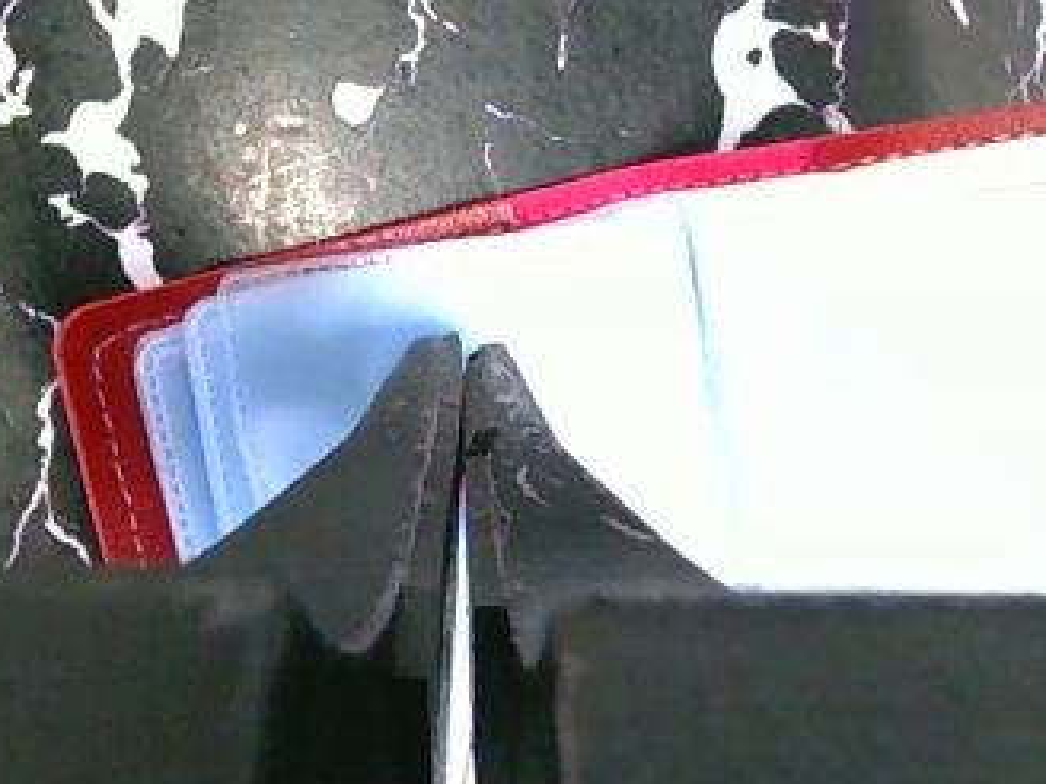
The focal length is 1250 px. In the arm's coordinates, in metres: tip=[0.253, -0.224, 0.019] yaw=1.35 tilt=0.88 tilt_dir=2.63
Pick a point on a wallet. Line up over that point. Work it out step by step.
Wallet: pixel (846, 358)
Spot straight below the gripper: (430, 360)
Gap right in the image: about 0.050 m
Gap up in the image: about 0.001 m
Image right, in the arm's axes = (cos(yaw), sin(yaw)) = (cos(1.35), sin(1.35)) = (0.219, 0.976)
Image up, in the arm's axes = (-sin(yaw), cos(yaw)) = (-0.976, 0.219)
Move = gap right * image right + gap up * image up = 0.050 * (0.219, 0.976) + 0.001 * (-0.976, 0.219) = (0.010, 0.049) m
New position = tip + move = (0.253, -0.224) + (0.010, 0.049) = (0.263, -0.175) m
Length of the move = sqrt(0.010^2 + 0.049^2) = 0.050 m
Already lined up (within 0.02 m)? 0.050 >= 0.02, so no
